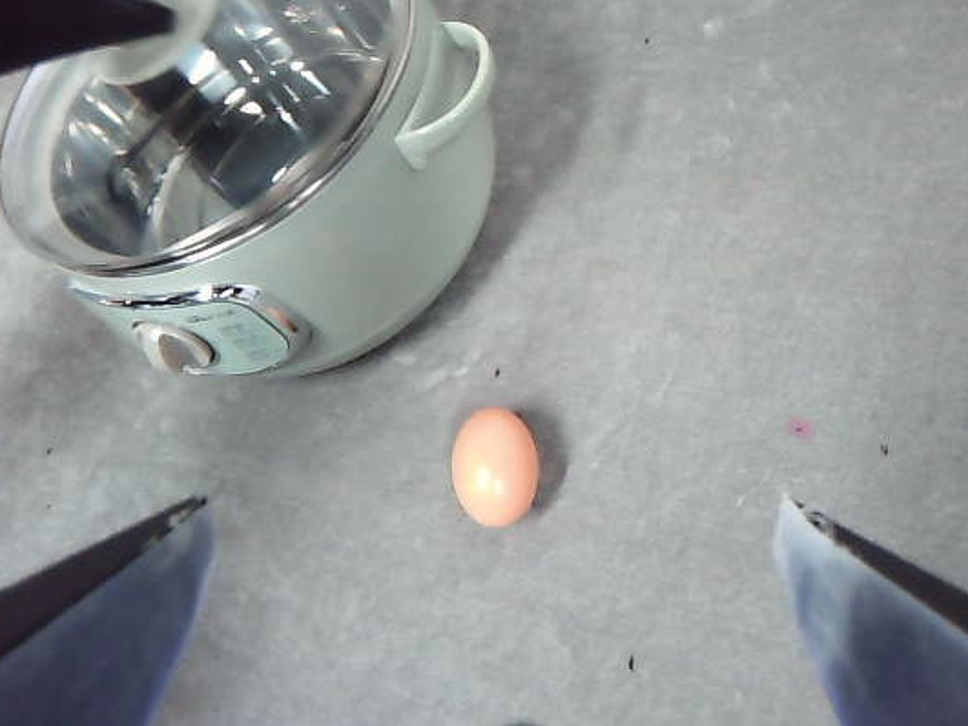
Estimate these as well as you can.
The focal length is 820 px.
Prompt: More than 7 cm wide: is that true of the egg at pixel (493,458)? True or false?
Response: false

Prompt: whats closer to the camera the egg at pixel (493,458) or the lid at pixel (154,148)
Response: the egg

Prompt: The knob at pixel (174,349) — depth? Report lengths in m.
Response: 0.409 m

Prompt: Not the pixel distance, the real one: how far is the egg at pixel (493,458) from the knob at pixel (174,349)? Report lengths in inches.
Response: 6.6 in

